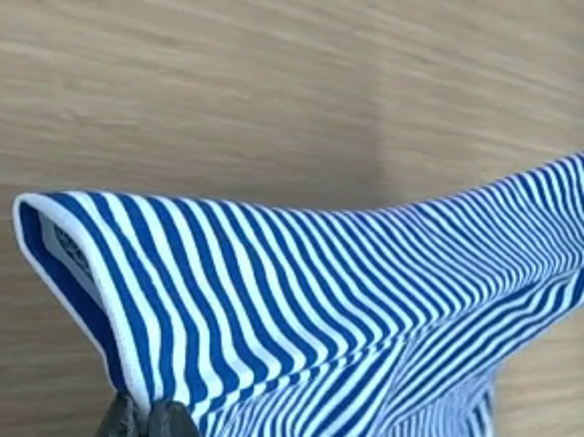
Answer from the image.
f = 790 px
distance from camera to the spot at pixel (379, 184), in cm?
56.3
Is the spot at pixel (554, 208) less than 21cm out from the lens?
no
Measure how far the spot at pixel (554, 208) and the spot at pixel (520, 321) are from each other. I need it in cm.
6.8
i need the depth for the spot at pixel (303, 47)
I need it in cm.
52.2
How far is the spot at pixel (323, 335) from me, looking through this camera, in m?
0.250
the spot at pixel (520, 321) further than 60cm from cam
no
